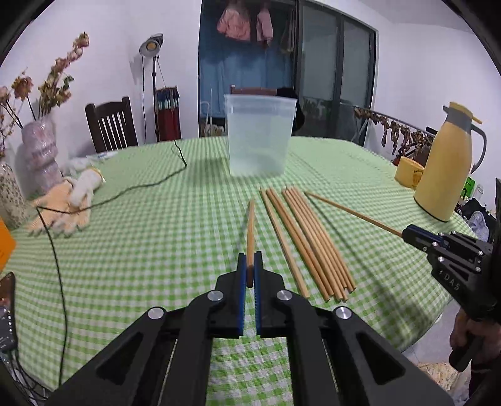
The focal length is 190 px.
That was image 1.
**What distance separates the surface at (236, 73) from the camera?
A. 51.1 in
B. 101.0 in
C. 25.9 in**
B

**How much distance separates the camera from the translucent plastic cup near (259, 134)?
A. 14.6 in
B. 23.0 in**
A

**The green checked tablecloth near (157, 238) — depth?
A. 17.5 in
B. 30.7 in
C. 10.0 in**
C

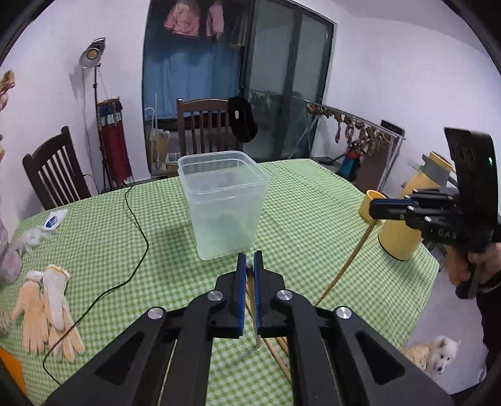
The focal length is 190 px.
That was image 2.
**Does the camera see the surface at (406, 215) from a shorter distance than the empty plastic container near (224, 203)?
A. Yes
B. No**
A

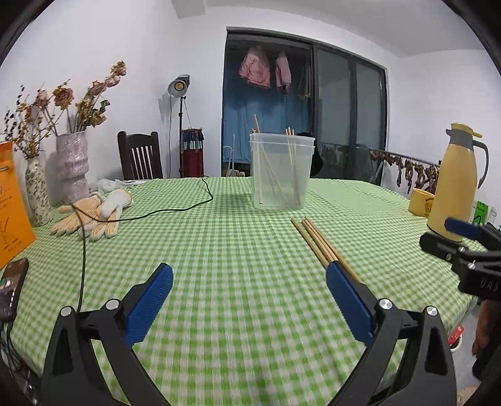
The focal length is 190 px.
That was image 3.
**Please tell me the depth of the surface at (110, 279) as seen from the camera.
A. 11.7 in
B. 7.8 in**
B

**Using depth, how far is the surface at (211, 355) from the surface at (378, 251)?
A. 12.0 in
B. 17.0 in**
A

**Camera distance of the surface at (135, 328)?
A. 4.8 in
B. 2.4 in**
B

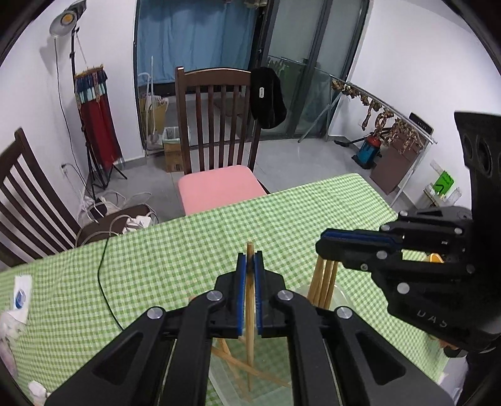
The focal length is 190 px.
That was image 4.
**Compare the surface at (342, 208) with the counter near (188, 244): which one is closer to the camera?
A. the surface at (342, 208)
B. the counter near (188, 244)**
B

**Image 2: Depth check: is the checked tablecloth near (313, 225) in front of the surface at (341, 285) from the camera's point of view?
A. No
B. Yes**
A

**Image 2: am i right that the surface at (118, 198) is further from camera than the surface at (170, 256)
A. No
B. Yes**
B

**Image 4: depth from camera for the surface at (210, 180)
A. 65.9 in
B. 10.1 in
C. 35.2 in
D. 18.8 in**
C

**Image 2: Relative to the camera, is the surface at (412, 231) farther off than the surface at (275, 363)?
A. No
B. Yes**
B

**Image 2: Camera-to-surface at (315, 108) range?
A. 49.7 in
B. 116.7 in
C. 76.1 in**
C

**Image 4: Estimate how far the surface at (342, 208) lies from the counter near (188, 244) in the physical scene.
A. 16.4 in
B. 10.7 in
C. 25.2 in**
A

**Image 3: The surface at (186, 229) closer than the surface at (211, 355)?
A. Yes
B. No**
B

